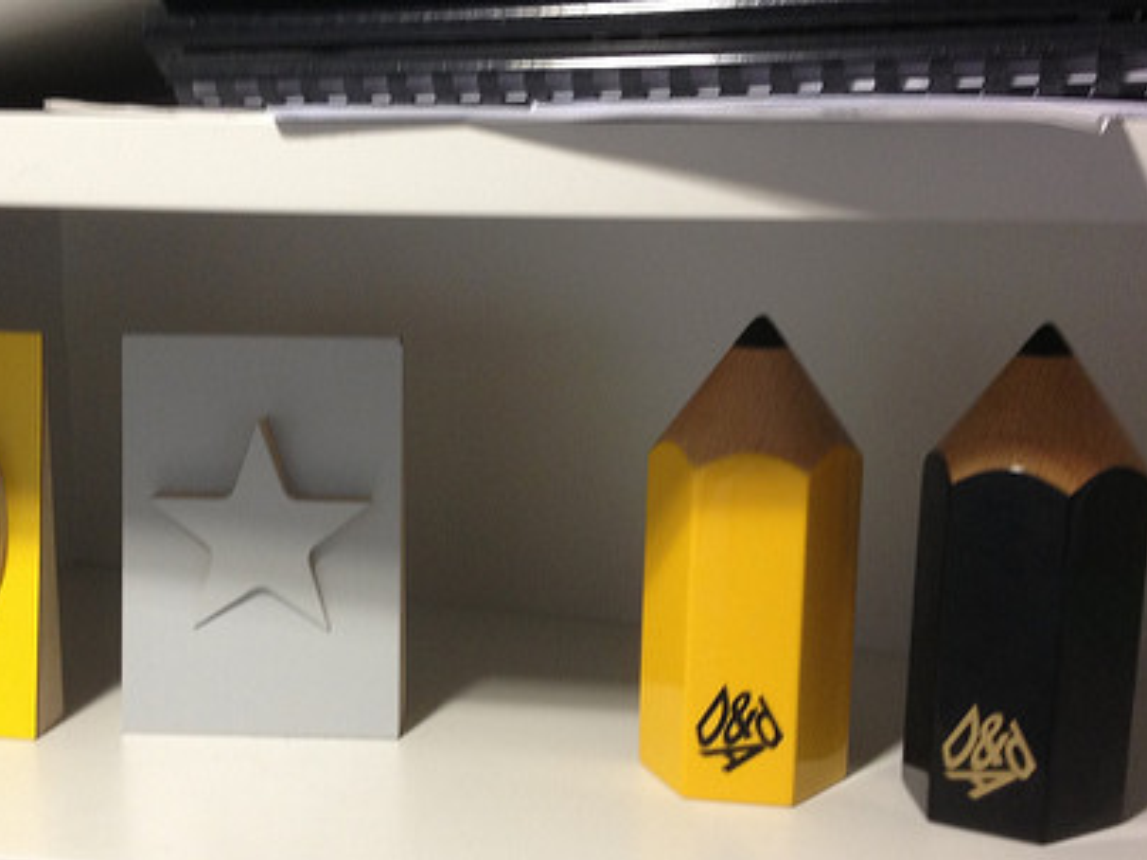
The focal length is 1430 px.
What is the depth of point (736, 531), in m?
0.587
